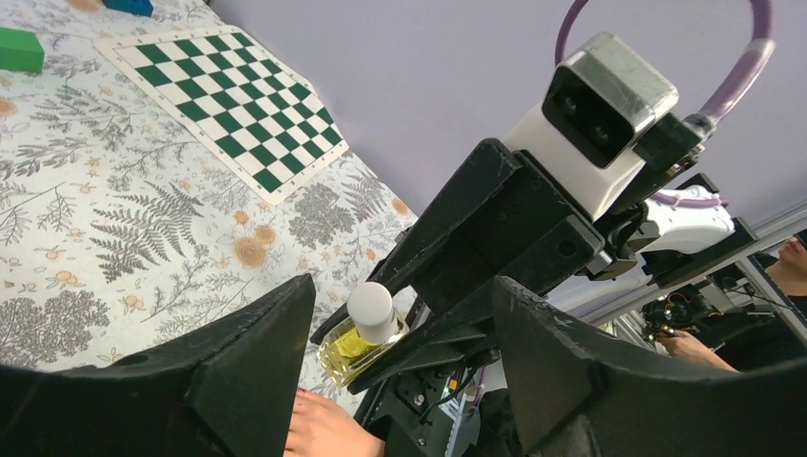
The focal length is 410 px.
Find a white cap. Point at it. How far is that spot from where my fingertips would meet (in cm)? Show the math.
Where the fingertips would meet: at (399, 284), depth ≈ 14.9 cm
White cap: at (371, 311), depth ≈ 14.2 cm
Ahead = object depth − fingertip depth = 14.2 − 14.9 = -0.7 cm
Right of the fingertips ≈ -1.0 cm
Down from the fingertips ≈ 0.9 cm
Straight-line distance = √(ahead² + right² + down²) = √((-0.7)² + (-1.0)² + 0.9²) = 1.5 cm
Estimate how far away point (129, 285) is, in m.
0.415
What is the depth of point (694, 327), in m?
1.292
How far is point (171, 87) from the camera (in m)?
0.610
